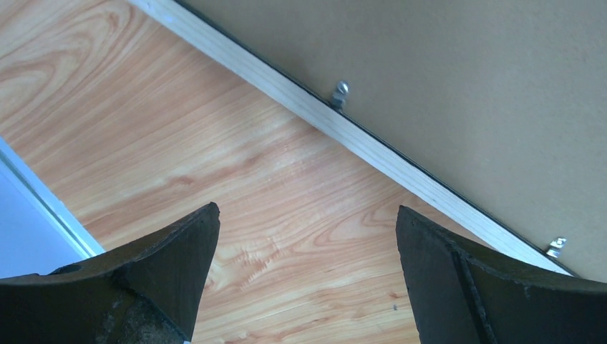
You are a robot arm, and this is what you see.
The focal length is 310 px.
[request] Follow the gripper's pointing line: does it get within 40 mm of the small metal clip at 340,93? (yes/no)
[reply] Yes
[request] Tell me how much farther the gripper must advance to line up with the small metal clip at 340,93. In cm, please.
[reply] 8.5 cm or so.
